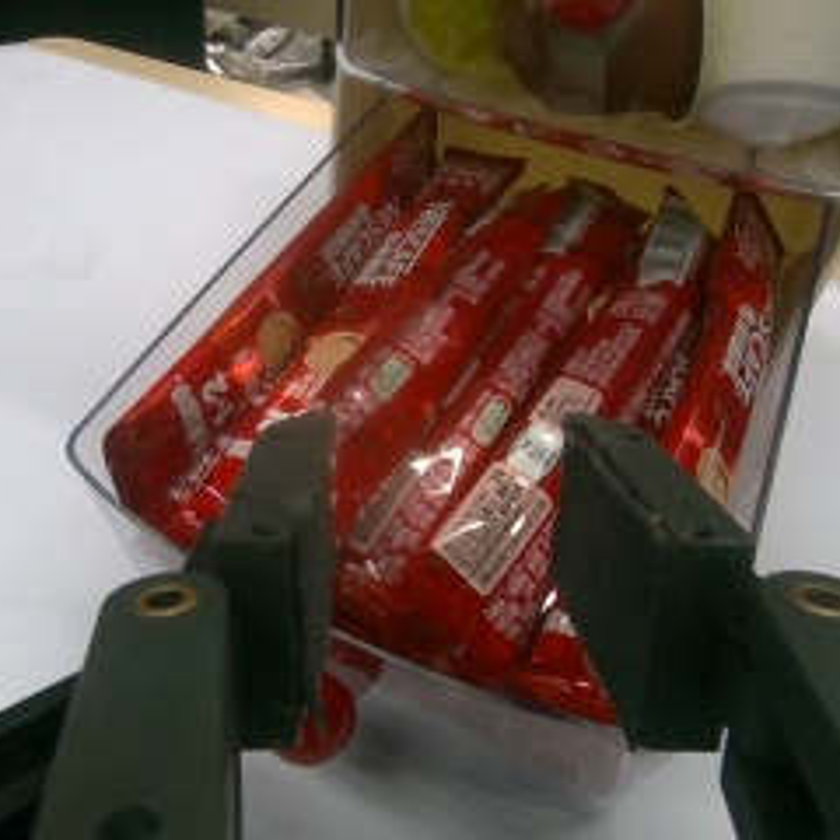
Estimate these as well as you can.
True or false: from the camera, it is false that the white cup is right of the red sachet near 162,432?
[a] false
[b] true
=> a
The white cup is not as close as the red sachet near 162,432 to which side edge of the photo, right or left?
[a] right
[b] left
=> b
